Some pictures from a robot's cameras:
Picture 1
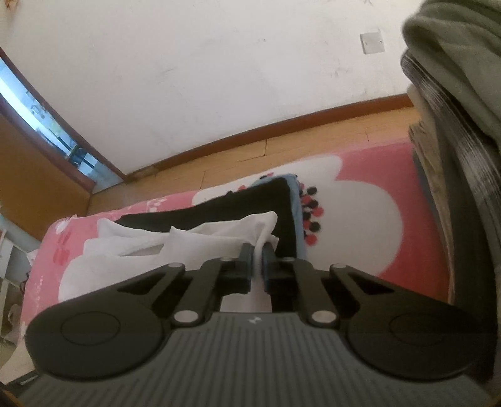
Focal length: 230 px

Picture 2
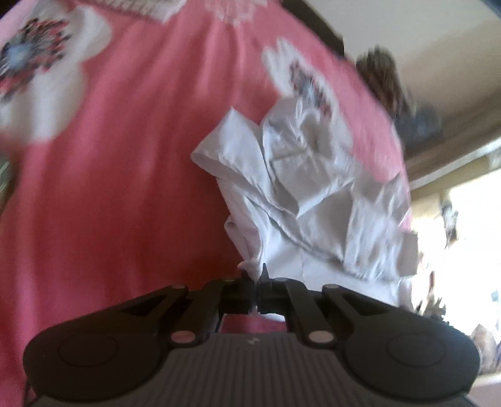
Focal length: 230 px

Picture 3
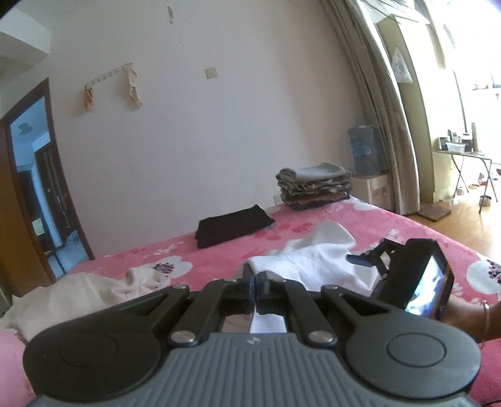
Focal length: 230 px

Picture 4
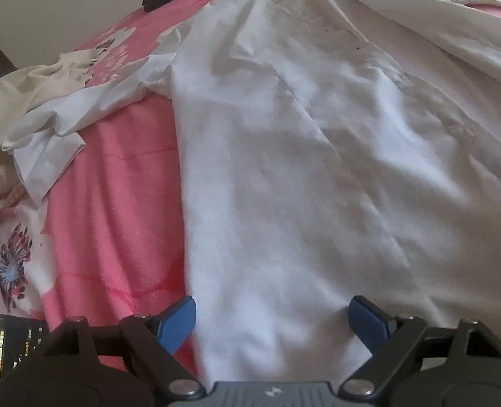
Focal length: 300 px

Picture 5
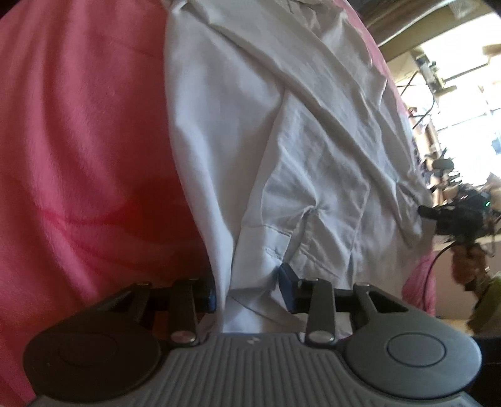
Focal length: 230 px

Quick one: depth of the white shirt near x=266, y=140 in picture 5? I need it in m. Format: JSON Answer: {"result_m": 0.168}
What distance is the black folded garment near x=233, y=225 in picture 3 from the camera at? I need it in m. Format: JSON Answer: {"result_m": 0.922}
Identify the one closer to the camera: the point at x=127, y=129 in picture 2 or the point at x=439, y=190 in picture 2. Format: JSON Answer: {"result": "point at x=127, y=129 in picture 2"}
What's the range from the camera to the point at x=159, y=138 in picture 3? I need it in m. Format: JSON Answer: {"result_m": 1.680}
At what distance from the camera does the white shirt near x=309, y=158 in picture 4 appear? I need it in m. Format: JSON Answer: {"result_m": 0.205}
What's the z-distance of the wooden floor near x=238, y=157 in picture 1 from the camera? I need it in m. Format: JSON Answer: {"result_m": 1.100}
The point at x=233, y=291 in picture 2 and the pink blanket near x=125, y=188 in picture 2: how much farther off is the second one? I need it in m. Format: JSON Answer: {"result_m": 0.042}
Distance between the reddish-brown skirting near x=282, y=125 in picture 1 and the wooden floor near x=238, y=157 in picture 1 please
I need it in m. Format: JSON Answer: {"result_m": 0.260}
